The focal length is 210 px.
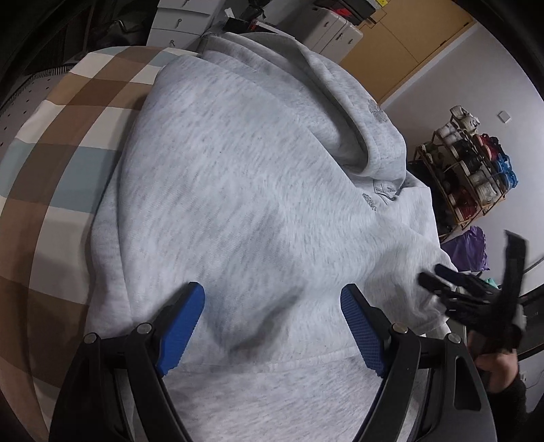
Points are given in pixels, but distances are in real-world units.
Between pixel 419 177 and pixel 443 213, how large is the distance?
0.31 m

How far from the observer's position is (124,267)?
9.7 centimetres

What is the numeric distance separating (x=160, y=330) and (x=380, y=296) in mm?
211

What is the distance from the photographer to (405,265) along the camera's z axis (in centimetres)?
20.4

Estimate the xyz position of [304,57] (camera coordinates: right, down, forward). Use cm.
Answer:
(3.5, -19.6, 17.4)

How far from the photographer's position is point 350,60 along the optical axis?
4.153 feet

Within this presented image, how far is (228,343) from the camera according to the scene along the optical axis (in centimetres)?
13.0

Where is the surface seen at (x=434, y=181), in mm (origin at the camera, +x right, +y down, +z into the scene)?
(1057, -341, 1056)

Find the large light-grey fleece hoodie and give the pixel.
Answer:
[245, 190]

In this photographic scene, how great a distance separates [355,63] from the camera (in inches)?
50.83

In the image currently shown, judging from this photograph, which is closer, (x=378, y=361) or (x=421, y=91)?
(x=378, y=361)

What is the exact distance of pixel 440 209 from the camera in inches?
40.87

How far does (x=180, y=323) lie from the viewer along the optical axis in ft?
0.29

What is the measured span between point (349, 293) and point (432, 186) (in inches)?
57.24

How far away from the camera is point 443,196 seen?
1002 millimetres

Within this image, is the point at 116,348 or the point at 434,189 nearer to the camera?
the point at 116,348

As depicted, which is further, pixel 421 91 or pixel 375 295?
pixel 421 91

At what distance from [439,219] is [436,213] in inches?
1.79
